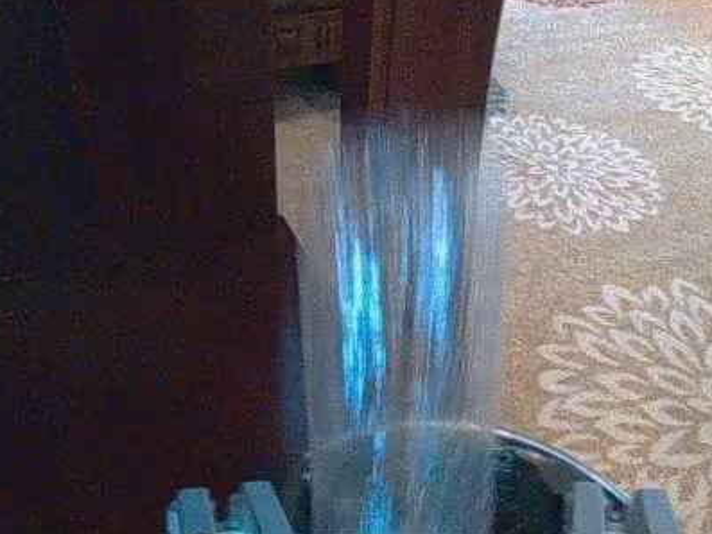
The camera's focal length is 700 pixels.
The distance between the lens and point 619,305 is 81.9 centimeters.
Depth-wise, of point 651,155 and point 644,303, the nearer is point 644,303.
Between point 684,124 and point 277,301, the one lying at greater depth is point 684,124.
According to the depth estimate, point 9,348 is 62.8 centimeters from the camera.
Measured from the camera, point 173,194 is 70.4 centimeters away.
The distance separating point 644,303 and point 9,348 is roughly 68.2 centimeters.
